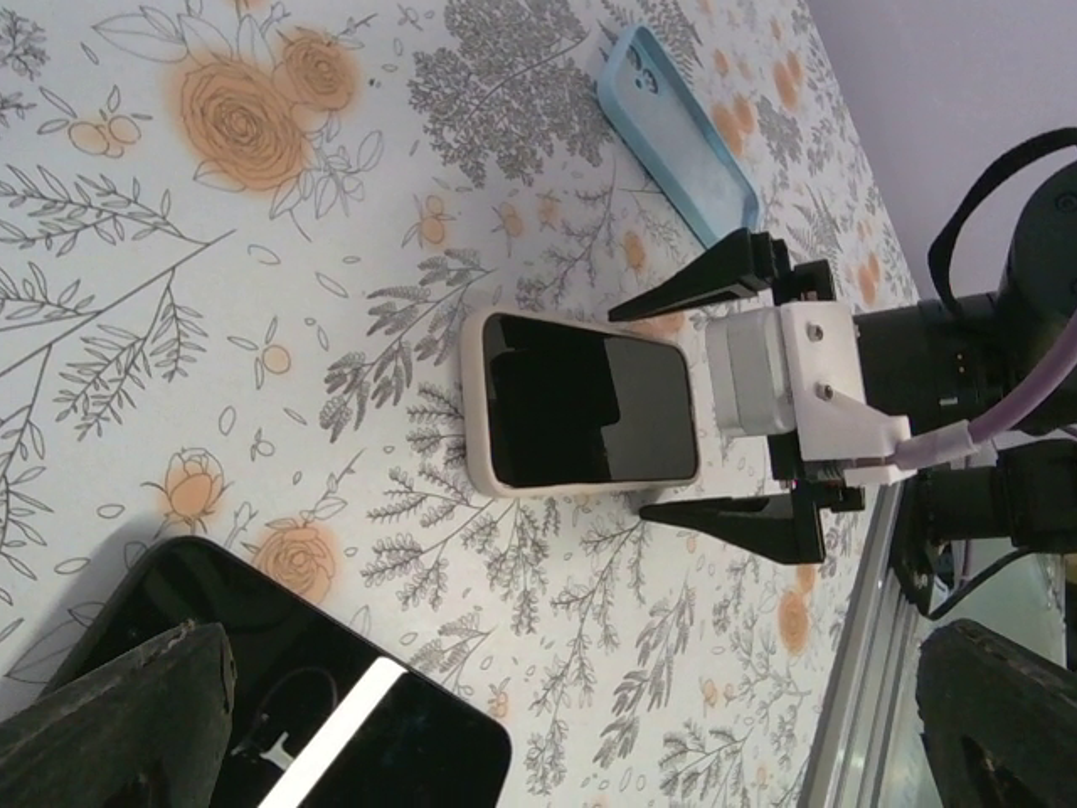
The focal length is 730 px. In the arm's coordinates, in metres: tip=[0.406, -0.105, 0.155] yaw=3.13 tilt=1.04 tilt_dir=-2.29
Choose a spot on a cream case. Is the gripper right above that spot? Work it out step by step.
Cream case: at (591, 401)
Where the gripper would land: (166, 641)
Gap right in the picture ≈ 0.163 m
Gap up in the picture ≈ 0.097 m
Picture right, in the arm's axes = (cos(yaw), sin(yaw)) = (cos(3.13), sin(3.13)) = (-1.000, 0.012)
Picture up, in the arm's axes = (-sin(yaw), cos(yaw)) = (-0.012, -1.000)
Move = gap right · picture right + gap up · picture up = 0.163 · (-1.000, 0.012) + 0.097 · (-0.012, -1.000) = (-0.164, -0.095) m
Goal = tip + move = (0.406, -0.105) + (-0.164, -0.095) = (0.242, -0.200) m
Distance to move = √((-0.164)² + (-0.095)²) = 0.190 m
Lined up (within 0.02 m)? 0.190 ≥ 0.02, so no
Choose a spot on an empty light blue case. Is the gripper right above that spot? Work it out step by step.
Empty light blue case: at (675, 135)
Where the gripper would land: (166, 641)
Gap right in the picture ≈ 0.254 m
Gap up in the picture ≈ 0.286 m
Picture right, in the arm's axes = (cos(yaw), sin(yaw)) = (cos(3.13), sin(3.13)) = (-1.000, 0.012)
Picture up, in the arm's axes = (-sin(yaw), cos(yaw)) = (-0.012, -1.000)
Move = gap right · picture right + gap up · picture up = 0.254 · (-1.000, 0.012) + 0.286 · (-0.012, -1.000) = (-0.257, -0.283) m
Goal = tip + move = (0.406, -0.105) + (-0.257, -0.283) = (0.149, -0.388) m
Distance to move = √((-0.257)² + (-0.283)²) = 0.382 m
Lined up (within 0.02 m)? 0.382 ≥ 0.02, so no
